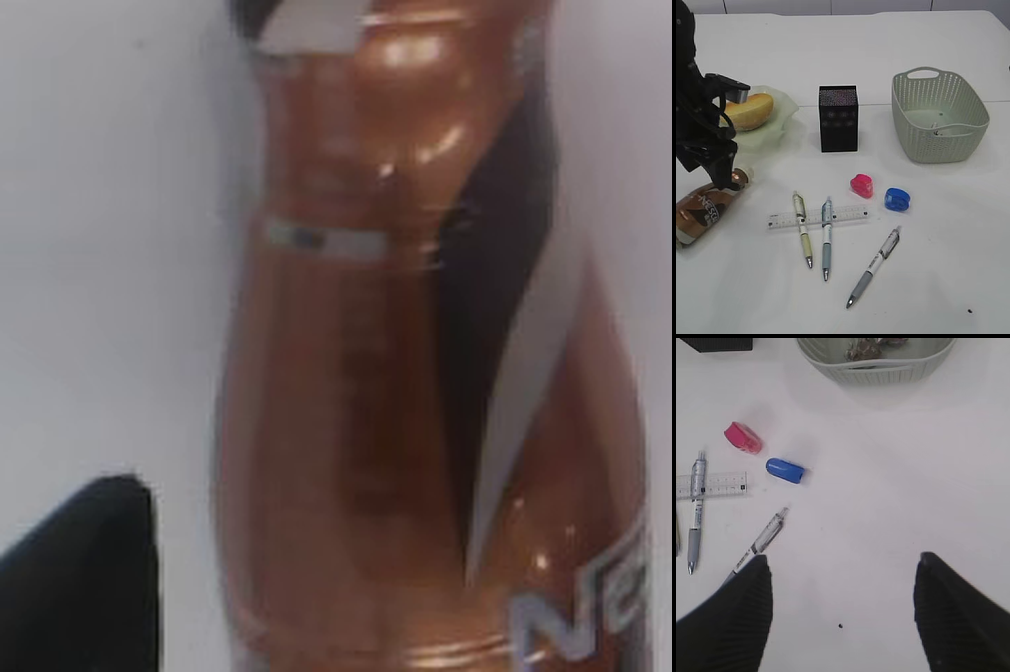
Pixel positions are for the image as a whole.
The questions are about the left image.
Q1. Could you estimate how far the coffee bottle near <429, 506> is from the camera? Tell me briefly.
A1. Approximately 14.5cm.

Q2. Please tell me the depth of the spot at pixel <617, 363> as seen from the camera. Tell me briefly.
A2. 15.8cm or so.

Q3. Which is farther from the spot the photo was taken from, the spot at pixel <334, 104> or the spot at pixel <78, 459>? Tell me briefly.
A3. The spot at pixel <78, 459>.

Q4. The spot at pixel <331, 242> closer than 6cm to the lens?
A4. no

Q5. Depth to the spot at pixel <30, 157>, please. Tell me briefly.
A5. Looks like 18.9cm.

Q6. camera to the spot at pixel <385, 633> distance pls
Tell me briefly.
A6. The camera is 15.1cm from the spot at pixel <385, 633>.

Q7. depth from camera for the spot at pixel <450, 395>
Tell me briefly.
A7. Around 14.2cm.

